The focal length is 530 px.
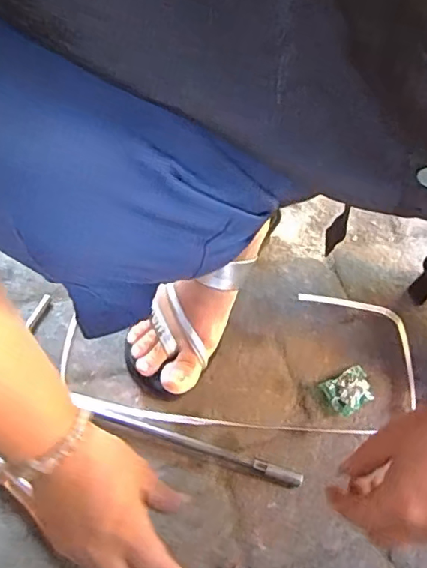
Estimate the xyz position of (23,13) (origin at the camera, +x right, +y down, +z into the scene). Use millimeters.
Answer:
(-53, -75, 147)

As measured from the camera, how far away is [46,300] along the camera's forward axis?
561mm

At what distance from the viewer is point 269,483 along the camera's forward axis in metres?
0.471

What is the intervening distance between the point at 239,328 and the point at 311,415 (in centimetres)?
11.3

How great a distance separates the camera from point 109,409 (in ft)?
1.653

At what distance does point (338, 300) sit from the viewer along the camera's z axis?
0.596m

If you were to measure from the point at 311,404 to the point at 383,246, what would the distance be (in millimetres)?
237

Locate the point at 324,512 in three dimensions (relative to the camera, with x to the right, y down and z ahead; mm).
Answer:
(96, 198, 460)

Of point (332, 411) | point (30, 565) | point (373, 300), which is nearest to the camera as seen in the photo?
point (30, 565)

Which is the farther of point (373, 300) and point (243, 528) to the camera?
point (373, 300)

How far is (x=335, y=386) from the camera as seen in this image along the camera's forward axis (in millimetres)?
525

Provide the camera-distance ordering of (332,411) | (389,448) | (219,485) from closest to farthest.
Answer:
1. (389,448)
2. (219,485)
3. (332,411)

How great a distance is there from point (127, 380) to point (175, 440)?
0.078 m

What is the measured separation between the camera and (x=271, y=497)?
464 mm

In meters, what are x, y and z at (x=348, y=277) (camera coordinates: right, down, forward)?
(0.158, -0.007, 0.614)

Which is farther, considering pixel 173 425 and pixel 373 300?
pixel 373 300

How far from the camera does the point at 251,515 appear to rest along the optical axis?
45.6 centimetres

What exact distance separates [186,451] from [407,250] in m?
0.365

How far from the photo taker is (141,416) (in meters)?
0.504

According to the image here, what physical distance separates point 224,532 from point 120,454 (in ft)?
0.469

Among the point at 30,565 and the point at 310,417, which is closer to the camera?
the point at 30,565

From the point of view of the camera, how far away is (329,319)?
57.7 centimetres

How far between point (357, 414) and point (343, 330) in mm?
93
